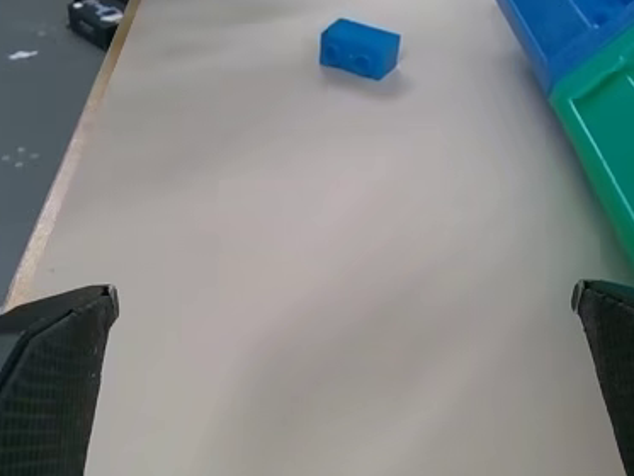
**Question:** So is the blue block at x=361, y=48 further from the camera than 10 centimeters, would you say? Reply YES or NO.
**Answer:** YES.

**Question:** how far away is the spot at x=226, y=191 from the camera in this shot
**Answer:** 23.0 centimeters.

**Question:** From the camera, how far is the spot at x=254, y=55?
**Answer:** 30.8 centimeters.

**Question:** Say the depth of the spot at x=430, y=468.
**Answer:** 15.4 centimeters.

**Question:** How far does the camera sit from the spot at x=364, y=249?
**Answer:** 21.1 centimeters.

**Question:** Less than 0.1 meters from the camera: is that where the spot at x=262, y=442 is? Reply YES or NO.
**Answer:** NO.

